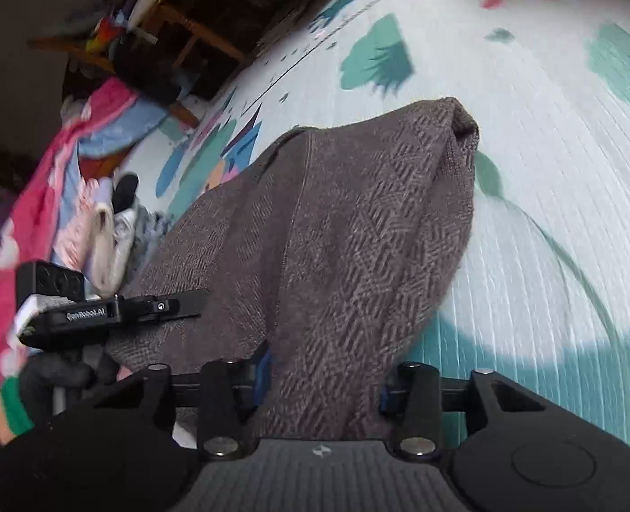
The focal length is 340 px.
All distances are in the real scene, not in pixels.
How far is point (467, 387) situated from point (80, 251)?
0.674m

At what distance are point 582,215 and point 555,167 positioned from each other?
1.29 inches

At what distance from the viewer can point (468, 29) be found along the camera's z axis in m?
0.233

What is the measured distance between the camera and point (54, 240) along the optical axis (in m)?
0.745

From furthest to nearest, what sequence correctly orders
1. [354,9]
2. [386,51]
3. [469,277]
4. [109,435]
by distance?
[354,9], [386,51], [469,277], [109,435]

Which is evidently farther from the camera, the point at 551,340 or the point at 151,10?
the point at 151,10

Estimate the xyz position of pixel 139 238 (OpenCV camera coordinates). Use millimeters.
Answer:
(-350, -37, 601)

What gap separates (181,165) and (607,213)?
1.120 metres

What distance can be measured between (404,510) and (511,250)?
134mm

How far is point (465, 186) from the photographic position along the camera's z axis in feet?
0.439

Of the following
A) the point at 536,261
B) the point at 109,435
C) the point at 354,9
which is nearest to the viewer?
the point at 109,435

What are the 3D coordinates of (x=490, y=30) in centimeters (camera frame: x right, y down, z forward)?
(14.8, -19.6, 21.0)

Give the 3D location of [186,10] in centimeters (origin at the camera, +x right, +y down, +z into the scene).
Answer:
(-46.1, -88.4, 89.0)

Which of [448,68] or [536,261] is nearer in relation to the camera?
[536,261]

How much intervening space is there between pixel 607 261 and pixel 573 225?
2.5 centimetres

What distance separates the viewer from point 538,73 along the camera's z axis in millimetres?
159

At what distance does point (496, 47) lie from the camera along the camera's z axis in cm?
19.7

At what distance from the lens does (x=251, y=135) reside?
21.16 inches

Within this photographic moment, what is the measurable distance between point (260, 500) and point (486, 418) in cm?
5.1

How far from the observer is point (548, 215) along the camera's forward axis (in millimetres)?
129

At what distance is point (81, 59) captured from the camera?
940 millimetres

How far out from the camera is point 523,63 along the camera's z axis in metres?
0.171
